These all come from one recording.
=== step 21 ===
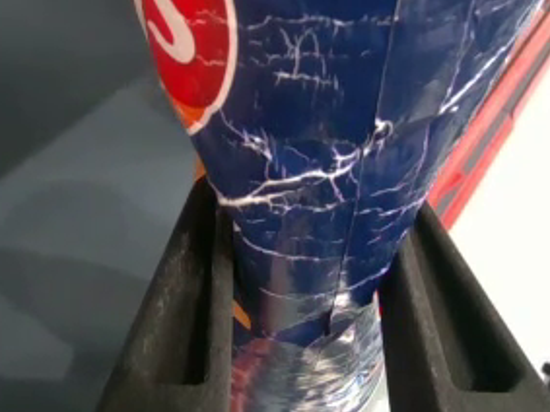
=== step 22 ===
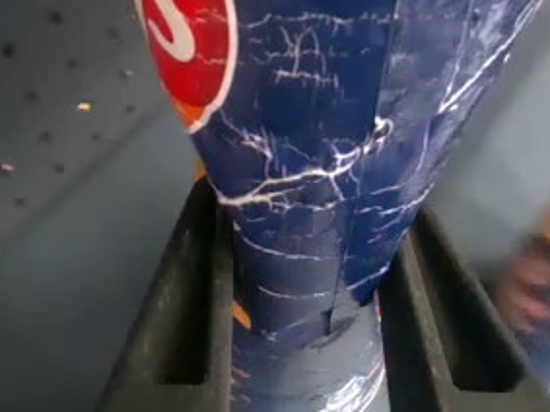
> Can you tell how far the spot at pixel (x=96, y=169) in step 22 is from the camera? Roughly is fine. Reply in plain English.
Somewhere near 0.32 m.
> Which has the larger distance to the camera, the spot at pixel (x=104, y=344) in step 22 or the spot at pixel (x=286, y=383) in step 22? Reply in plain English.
Probably the spot at pixel (x=104, y=344) in step 22.
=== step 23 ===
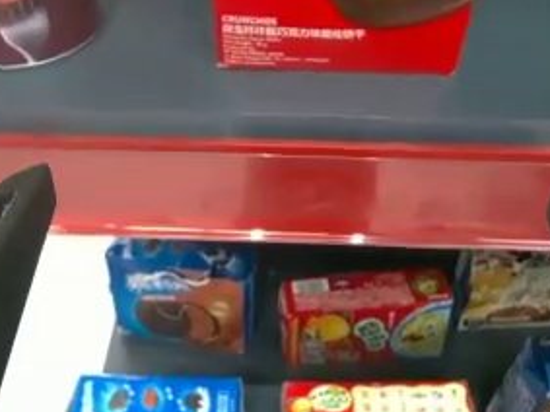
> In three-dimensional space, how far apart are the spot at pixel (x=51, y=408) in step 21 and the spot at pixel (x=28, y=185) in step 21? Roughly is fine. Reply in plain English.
approx 0.11 m
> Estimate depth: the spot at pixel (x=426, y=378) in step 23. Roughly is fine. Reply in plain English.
Estimated at 0.61 m.
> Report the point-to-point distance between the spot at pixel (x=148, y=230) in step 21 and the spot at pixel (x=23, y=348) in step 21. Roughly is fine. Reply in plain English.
Roughly 0.08 m in a straight line.
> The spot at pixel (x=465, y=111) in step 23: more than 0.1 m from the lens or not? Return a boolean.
true
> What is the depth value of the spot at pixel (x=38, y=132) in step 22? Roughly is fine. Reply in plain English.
Around 0.28 m.
